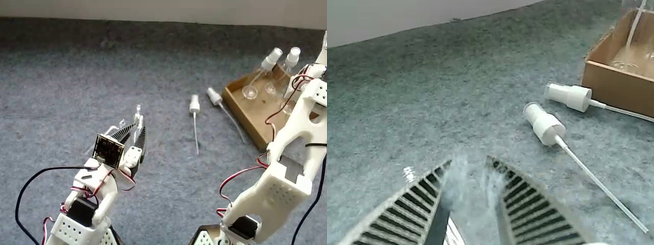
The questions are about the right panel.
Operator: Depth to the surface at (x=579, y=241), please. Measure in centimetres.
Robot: 8.7 centimetres.
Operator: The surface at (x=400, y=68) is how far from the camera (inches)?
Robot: 15.2 inches.
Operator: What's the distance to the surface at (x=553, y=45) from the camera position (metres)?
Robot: 0.426 metres.
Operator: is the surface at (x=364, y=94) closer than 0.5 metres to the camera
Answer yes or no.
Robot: Yes.
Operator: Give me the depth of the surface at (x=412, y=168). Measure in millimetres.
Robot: 271 millimetres.
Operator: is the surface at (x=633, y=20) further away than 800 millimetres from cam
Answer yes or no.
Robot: No.
